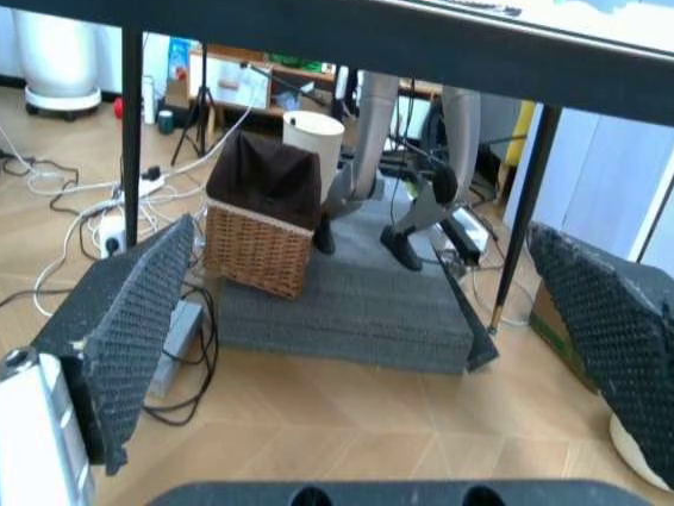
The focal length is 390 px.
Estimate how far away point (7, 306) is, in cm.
112.5
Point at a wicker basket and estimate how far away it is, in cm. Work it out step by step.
Position in the image: (254, 249)
Endpoints: (207, 234), (305, 266)
Size in pixels = sqrt((305 - 207)^2 + (266 - 234)^2) = 103 px
True size: about 28.7 cm
Distance = focal length * true size / size in pixels = 390 * 28.7 / 103 = 108.7 cm
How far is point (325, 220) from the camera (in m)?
1.40
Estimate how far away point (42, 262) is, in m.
1.29
